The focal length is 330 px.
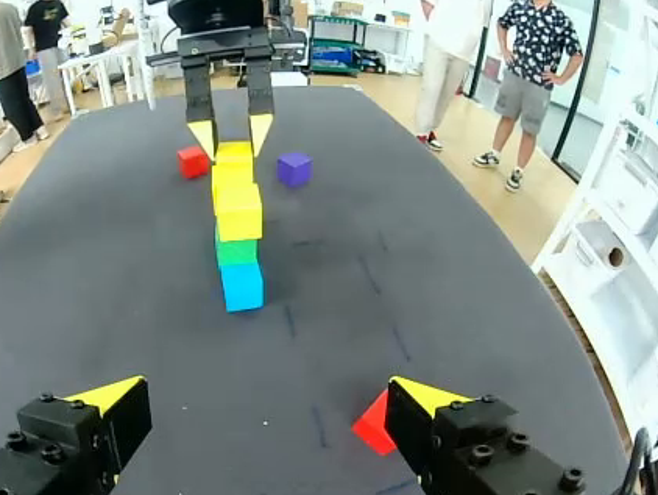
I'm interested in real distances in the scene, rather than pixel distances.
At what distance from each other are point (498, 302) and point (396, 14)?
15.369 ft

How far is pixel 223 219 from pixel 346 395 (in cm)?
15.0

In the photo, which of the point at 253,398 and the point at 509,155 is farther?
the point at 509,155

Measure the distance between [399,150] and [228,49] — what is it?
343 millimetres

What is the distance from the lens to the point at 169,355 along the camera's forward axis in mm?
218

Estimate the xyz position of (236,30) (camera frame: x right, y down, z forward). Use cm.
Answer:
(-6.7, -17.8, 21.7)

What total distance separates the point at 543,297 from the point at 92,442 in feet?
1.276

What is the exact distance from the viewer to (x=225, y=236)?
22.1 cm

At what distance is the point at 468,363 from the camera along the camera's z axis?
24.4 cm

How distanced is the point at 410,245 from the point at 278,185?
0.173 m

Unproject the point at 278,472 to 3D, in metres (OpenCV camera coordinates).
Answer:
(-0.027, 0.140, 0.170)

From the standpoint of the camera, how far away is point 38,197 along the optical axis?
34.4 cm

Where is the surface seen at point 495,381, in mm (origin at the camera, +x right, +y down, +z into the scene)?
(141, 106, 232)

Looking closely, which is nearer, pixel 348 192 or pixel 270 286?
pixel 270 286

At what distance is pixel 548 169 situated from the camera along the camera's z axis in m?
2.476

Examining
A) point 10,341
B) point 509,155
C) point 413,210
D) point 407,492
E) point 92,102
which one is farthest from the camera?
point 92,102

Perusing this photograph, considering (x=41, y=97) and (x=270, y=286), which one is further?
(x=41, y=97)

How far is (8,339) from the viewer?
0.617ft

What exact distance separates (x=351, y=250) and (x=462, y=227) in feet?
0.498

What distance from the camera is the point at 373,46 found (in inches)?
153.28

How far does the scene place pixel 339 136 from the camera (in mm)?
519

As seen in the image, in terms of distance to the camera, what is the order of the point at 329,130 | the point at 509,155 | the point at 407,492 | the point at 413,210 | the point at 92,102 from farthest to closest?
the point at 92,102
the point at 509,155
the point at 329,130
the point at 413,210
the point at 407,492

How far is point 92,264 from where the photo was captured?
0.270 meters
